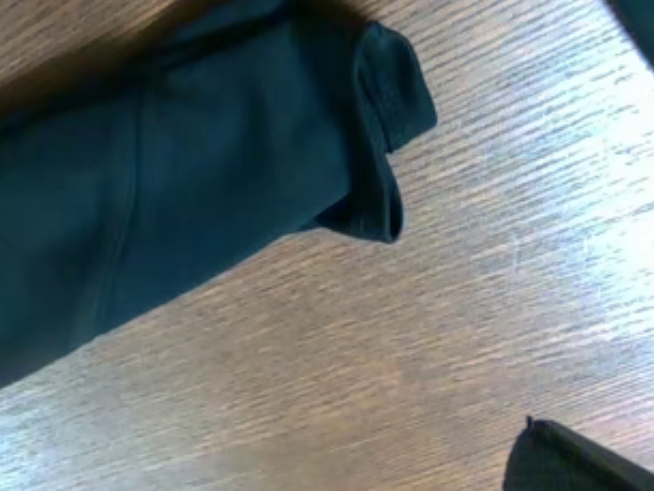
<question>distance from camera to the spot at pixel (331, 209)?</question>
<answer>20.0 cm</answer>
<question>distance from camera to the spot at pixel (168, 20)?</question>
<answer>17.4 cm</answer>
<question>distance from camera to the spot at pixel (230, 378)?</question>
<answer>23.4 cm</answer>
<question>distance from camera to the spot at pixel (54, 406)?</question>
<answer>24.1 cm</answer>
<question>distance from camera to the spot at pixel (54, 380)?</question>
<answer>23.5 cm</answer>
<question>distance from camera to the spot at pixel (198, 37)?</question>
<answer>17.6 cm</answer>
